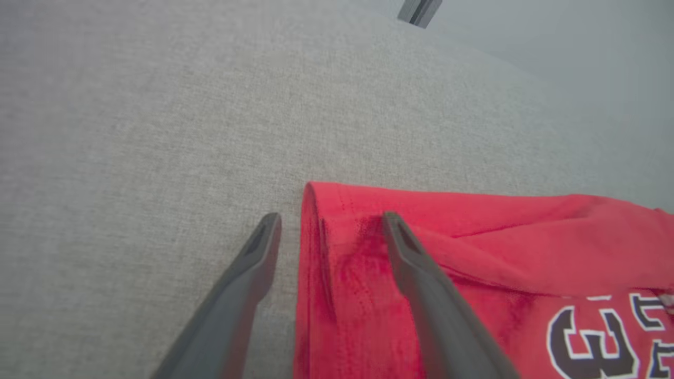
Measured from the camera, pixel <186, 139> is 13 centimetres away.
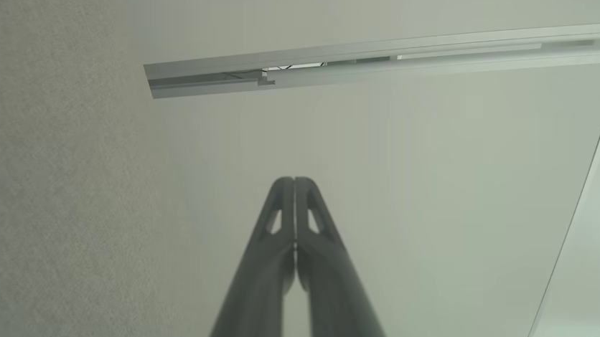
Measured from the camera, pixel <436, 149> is 79 centimetres away.
